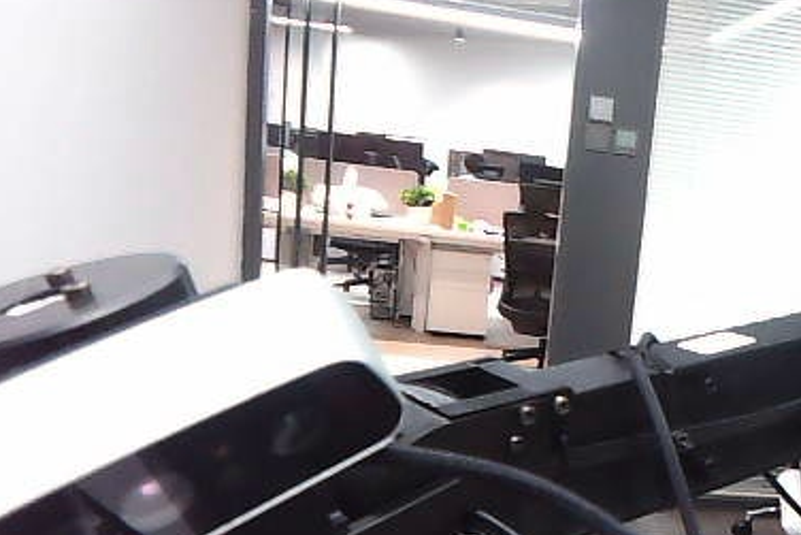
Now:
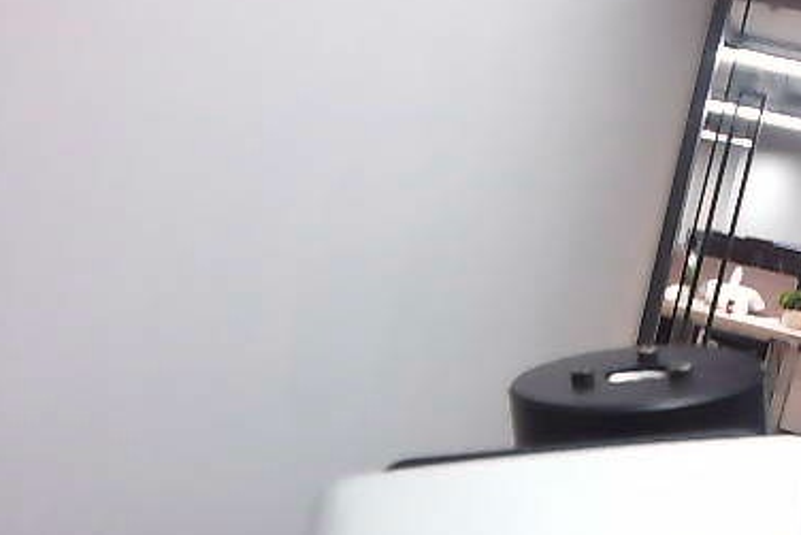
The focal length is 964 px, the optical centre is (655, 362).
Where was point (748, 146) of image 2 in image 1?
[331, 30]
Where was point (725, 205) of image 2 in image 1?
[318, 99]
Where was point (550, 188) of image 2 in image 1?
[84, 100]
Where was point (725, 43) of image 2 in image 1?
out of view
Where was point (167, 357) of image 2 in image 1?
out of view
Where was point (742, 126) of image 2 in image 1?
[319, 9]
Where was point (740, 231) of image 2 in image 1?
[344, 126]
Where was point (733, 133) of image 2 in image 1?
[310, 17]
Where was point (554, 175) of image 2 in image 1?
[86, 85]
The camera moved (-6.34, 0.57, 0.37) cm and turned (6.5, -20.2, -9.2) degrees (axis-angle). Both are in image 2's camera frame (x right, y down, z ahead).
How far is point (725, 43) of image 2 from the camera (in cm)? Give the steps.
In image 1: out of view, so can't triangulate
Depth ≈ 345.2 cm
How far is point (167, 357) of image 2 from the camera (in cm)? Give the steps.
In image 1: out of view, so can't triangulate
Depth ≈ 97.5 cm
